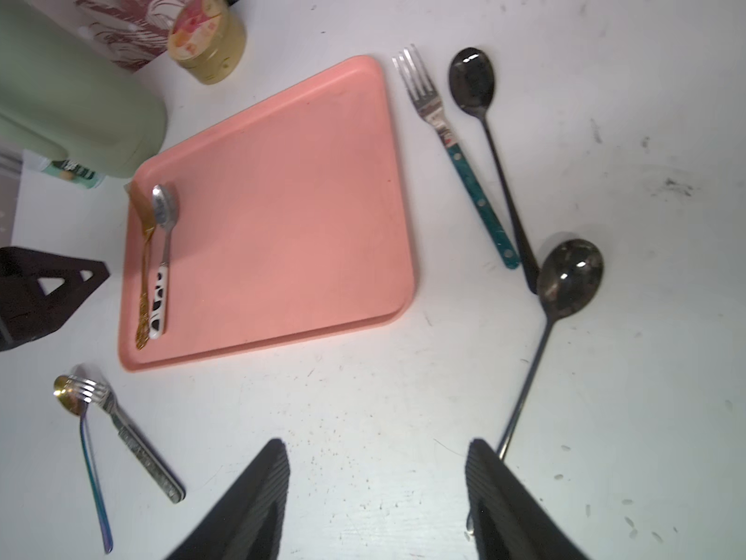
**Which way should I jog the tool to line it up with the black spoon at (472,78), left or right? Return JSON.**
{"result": "right"}

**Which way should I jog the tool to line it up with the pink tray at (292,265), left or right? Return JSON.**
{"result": "left"}

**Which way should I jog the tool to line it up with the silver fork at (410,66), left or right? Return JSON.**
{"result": "right"}

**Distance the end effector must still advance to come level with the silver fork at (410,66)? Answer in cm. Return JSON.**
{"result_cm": 31.3}

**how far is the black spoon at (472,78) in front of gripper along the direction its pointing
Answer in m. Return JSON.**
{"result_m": 0.259}

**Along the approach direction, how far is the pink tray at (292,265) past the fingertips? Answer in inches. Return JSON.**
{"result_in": 9.2}

